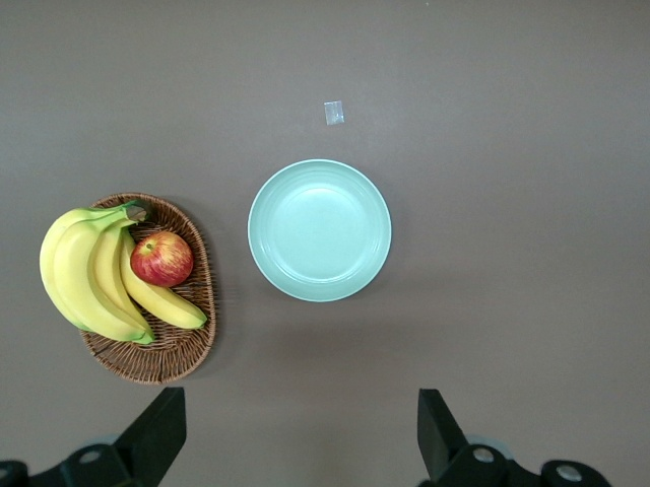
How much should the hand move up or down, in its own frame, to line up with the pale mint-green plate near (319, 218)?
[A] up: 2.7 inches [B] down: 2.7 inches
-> A
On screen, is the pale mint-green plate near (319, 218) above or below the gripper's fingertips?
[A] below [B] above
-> B
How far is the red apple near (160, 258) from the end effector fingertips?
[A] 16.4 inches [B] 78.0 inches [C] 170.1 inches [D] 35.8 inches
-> A
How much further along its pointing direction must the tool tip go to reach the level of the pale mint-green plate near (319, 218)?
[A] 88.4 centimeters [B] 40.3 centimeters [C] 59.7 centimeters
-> B
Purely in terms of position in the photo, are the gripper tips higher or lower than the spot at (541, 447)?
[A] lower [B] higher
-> B
